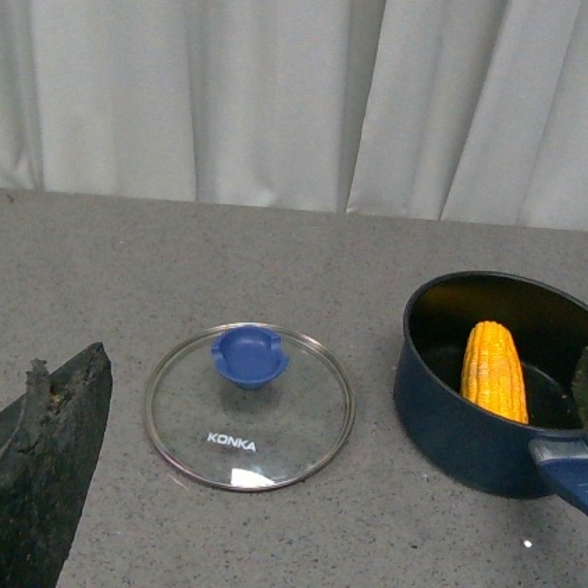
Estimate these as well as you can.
**Question:** For the corn to come late in a sideways sweep across the picture, which side should the sweep start on, right or left? Format: JSON
**Answer:** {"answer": "left"}

**Question:** Would lifting the corn straight up in the picture leave it on the left side of the image? Format: JSON
**Answer:** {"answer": "no"}

